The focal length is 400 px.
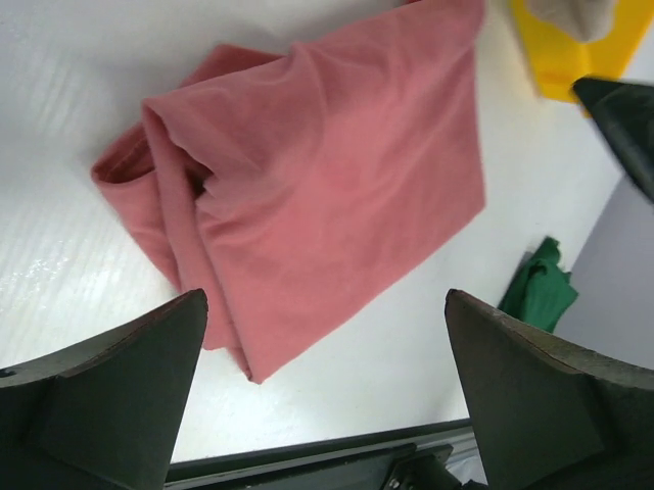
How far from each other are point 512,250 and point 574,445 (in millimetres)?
535

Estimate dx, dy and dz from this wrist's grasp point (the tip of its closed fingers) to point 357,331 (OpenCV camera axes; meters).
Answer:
(0.031, 0.058, 0.232)

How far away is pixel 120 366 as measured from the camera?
88mm

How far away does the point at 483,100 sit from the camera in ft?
1.250

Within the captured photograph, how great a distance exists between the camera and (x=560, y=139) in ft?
1.723

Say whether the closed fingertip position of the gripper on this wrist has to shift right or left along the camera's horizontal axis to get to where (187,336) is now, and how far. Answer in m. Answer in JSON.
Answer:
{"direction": "left", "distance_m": 0.043}

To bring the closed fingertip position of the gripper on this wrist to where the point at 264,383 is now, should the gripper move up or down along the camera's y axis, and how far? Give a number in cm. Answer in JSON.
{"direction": "down", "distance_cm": 9.3}

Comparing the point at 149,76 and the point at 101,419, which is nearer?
the point at 101,419

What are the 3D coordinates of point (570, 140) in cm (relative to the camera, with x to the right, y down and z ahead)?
(33.9, -15.4, 54.7)

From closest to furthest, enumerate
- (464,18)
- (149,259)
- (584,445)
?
(584,445)
(149,259)
(464,18)

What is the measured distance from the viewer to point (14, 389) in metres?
0.060

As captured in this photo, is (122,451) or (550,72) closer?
(122,451)

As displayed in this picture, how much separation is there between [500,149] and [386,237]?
19.9 centimetres

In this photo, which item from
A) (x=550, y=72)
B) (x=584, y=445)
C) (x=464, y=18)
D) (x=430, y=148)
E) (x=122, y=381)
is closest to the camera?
(x=584, y=445)

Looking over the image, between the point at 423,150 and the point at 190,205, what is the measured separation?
0.647 feet

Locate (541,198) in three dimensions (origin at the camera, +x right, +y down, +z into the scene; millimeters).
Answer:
(302, -75, 558)

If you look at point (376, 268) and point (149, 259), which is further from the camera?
point (376, 268)

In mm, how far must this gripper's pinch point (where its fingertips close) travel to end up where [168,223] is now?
107

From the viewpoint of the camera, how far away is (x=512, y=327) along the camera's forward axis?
0.337 ft

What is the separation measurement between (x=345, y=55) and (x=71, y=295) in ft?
0.664

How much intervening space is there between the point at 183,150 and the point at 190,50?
0.055m

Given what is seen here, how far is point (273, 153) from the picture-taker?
0.671 ft

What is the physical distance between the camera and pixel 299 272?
280mm

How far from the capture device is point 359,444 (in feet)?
1.607

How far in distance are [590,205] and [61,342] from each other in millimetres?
812

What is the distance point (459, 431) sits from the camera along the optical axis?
2.321 ft

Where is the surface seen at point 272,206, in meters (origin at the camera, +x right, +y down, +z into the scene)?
(-0.031, -0.026, 0.233)
